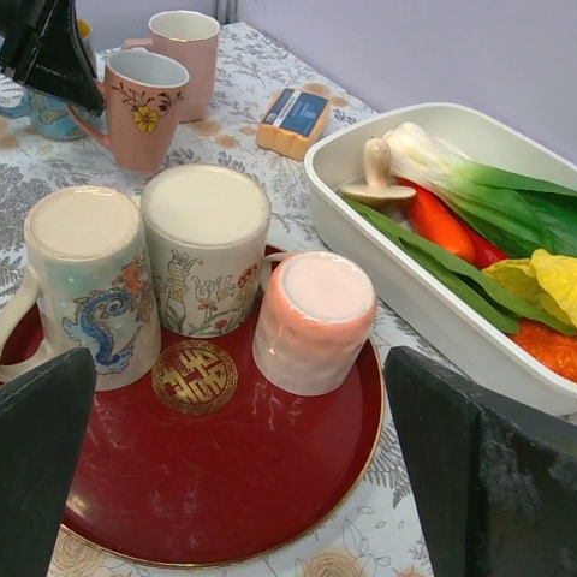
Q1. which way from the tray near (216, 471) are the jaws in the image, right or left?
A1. Right.

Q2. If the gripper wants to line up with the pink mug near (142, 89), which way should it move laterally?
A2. Left.

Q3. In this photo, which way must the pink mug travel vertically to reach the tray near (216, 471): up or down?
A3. Down.

